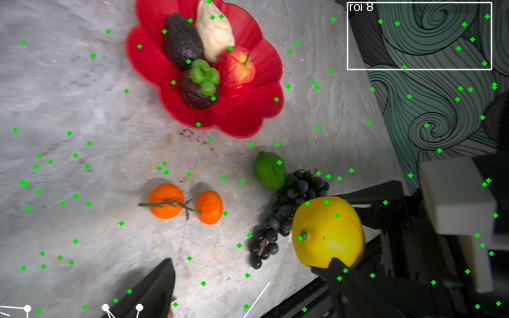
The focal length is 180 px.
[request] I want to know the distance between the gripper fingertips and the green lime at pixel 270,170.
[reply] ~203 millimetres.
